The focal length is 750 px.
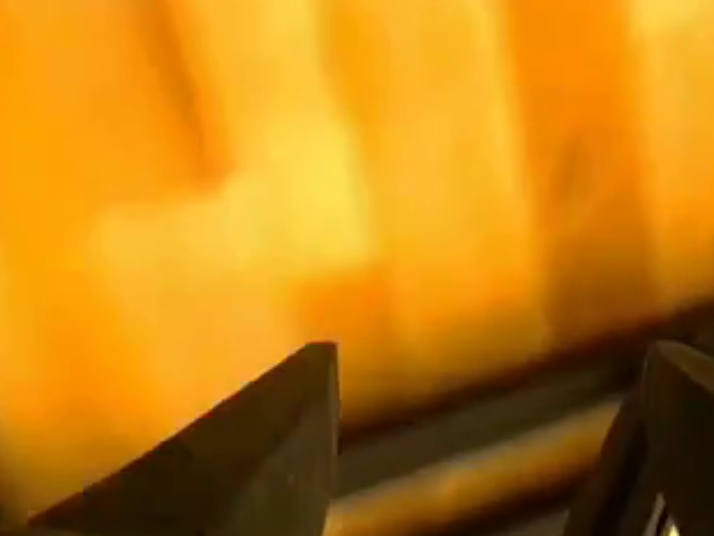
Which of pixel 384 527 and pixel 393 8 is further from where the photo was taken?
pixel 384 527

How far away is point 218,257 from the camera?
234 millimetres

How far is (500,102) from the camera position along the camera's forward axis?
0.233m

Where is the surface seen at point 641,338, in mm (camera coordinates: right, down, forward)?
(108, 27, 276)

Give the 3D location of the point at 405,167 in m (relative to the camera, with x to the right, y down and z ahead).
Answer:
(0.016, -0.032, 0.235)

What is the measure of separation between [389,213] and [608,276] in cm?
8.6

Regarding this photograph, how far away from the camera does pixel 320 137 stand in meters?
0.226

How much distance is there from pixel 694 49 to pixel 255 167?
14.9 cm

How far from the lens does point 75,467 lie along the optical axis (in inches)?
9.85

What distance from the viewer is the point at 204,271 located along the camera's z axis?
234 millimetres

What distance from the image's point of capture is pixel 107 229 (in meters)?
0.224

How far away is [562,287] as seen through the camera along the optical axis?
0.262 metres

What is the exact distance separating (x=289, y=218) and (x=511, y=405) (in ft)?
0.346

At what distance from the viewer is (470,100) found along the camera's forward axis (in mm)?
231

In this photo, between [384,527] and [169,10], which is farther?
[384,527]

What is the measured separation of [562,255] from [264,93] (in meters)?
0.115

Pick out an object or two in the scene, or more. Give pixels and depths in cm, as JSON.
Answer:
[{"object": "worktop", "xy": [368, 102], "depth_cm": 22.5}]
